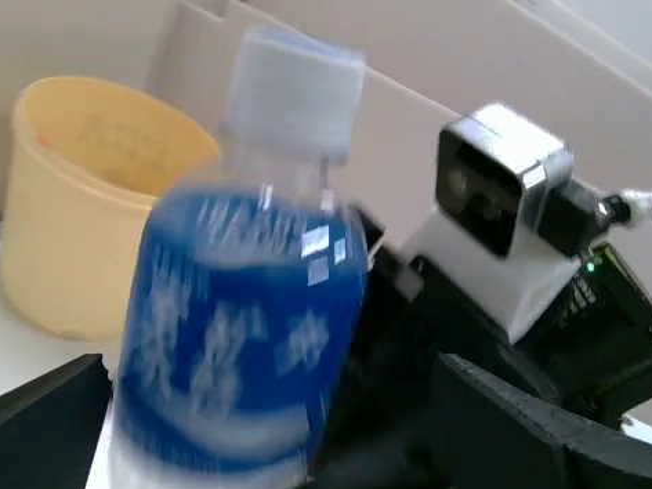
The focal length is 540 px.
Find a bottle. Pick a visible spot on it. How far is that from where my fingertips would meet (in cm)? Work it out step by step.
Where the fingertips would meet: at (267, 365), depth: about 14.9 cm
Bottle: at (252, 271), depth: about 12.1 cm
Ahead = object depth - fingertip depth = 12.1 - 14.9 = -2.8 cm
Right of the fingertips: about -0.2 cm
Down from the fingertips: about -2.4 cm
Distance = sqrt(ahead^2 + right^2 + down^2) = sqrt((-2.8)^2 + (-0.2)^2 + (-2.4)^2) = 3.7 cm
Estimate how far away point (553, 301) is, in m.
0.231
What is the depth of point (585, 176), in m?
0.641
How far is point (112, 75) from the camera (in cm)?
75.6
